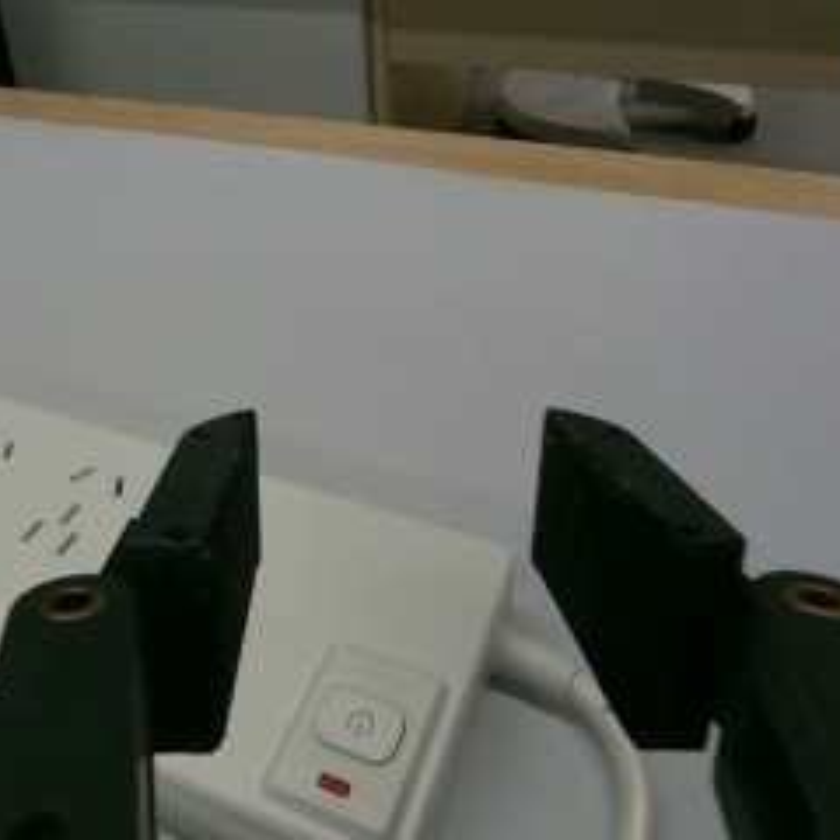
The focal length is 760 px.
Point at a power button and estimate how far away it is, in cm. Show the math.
Position in the image: (358, 722)
Edges: (319, 709), (400, 741)
Apparent span = sqrt((400 - 319)^2 + (741 - 709)^2) = 87 px
Physical span ≈ 1.9 cm
Distance from the camera = focal length * physical span / apparent span = 760 * 1.9 / 87 = 16.6 cm
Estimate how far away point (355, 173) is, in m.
0.422
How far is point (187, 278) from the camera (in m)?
0.351
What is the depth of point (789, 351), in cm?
28.0
